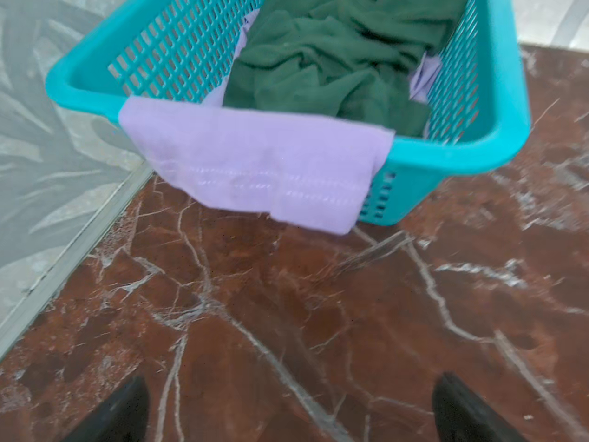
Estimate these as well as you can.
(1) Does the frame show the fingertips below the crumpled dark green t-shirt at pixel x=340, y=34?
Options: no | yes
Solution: yes
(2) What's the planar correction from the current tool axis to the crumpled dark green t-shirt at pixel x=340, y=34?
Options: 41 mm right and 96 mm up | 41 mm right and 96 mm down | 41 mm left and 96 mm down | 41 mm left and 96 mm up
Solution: 41 mm right and 96 mm up
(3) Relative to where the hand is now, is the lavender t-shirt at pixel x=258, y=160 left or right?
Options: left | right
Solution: left
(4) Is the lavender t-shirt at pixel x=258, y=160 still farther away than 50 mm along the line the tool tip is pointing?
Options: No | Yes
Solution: Yes
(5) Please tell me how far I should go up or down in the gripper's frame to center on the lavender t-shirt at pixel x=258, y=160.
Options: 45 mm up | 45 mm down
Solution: 45 mm up
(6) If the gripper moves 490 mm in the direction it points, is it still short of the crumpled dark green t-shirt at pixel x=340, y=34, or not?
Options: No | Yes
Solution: No
